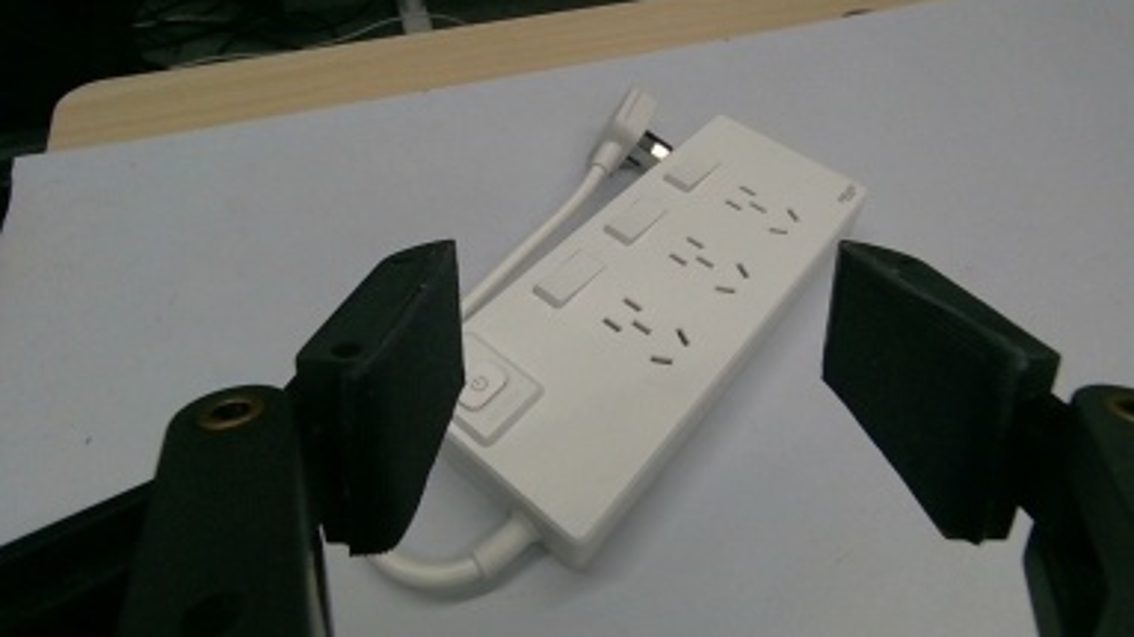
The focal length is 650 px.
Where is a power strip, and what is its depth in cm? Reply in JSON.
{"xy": [611, 342], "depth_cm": 23.6}
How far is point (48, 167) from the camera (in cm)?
30.8
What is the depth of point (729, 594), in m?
0.207
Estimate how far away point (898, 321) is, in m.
0.091
